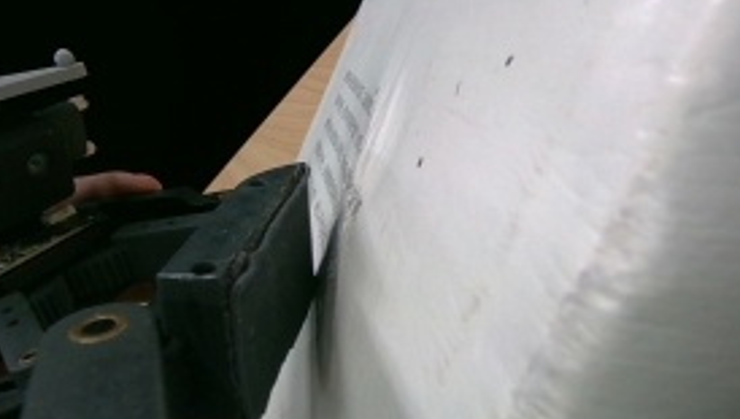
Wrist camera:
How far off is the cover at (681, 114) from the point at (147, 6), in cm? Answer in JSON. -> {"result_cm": 125.5}
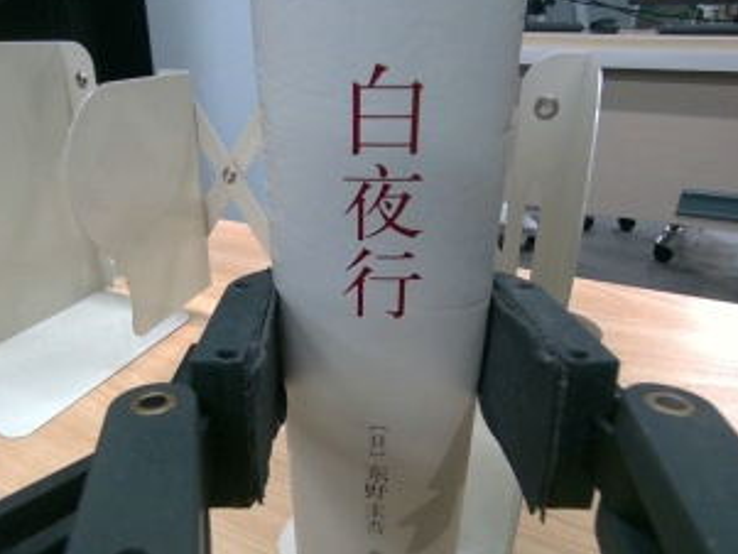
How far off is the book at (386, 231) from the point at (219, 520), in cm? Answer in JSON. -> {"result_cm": 18.3}
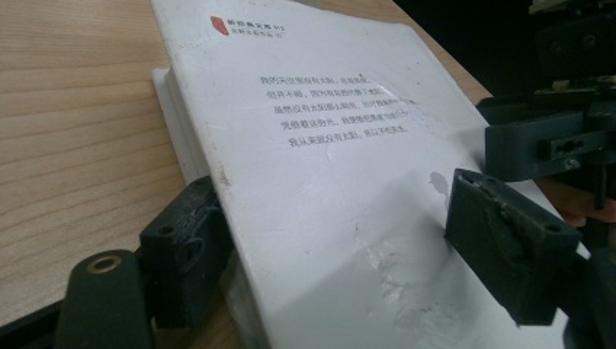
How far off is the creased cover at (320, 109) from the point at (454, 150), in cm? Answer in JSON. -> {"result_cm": 8.0}
